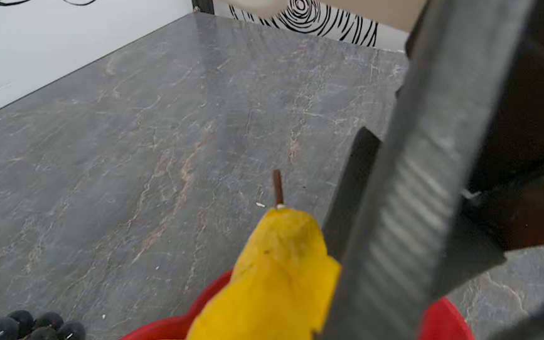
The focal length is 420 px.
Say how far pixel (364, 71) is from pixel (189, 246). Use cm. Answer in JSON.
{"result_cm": 33.0}

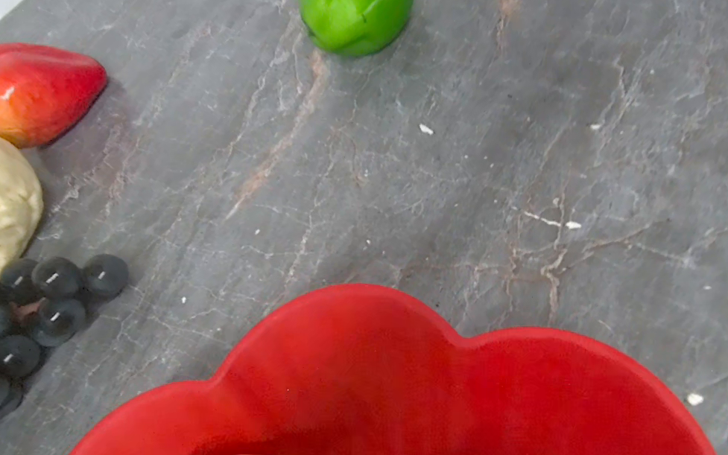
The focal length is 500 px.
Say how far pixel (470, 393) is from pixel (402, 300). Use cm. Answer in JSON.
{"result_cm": 3.5}

